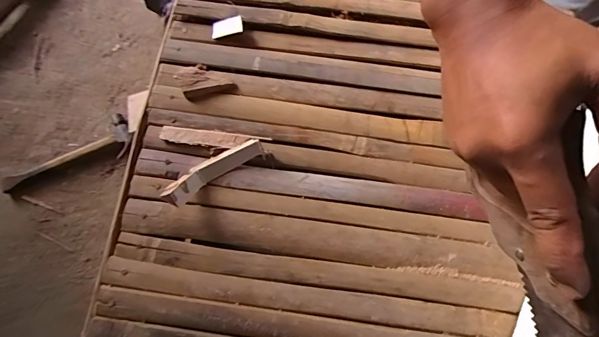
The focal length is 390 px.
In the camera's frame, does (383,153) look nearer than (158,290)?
No

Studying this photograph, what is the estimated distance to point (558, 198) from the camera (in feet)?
0.607

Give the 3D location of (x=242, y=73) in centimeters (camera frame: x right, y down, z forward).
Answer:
(-5.5, -9.1, 37.9)

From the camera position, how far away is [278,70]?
1.248 feet

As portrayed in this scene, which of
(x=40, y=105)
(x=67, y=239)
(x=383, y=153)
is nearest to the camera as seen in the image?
(x=383, y=153)

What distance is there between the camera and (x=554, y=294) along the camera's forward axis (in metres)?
0.217

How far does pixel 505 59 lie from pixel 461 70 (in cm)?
2.4

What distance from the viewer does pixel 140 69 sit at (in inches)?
32.61

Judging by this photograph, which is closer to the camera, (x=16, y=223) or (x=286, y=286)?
(x=286, y=286)

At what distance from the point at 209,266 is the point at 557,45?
27.5cm

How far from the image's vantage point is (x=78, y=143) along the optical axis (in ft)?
2.504

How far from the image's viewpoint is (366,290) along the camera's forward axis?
0.320 metres

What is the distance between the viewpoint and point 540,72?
184 millimetres

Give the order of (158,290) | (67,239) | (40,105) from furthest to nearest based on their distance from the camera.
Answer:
(40,105)
(67,239)
(158,290)

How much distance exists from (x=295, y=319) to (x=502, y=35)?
24.2 cm

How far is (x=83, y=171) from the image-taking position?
0.745 metres

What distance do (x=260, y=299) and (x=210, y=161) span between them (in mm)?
123

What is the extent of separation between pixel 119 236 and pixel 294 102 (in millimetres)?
194

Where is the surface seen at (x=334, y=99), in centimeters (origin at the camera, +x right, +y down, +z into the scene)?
(3.3, -6.6, 37.4)

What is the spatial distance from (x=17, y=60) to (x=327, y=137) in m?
0.792

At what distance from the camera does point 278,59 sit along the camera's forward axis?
15.00 inches

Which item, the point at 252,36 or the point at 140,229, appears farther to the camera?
the point at 252,36

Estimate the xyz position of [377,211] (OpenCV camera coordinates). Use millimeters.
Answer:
(67, 37, 340)
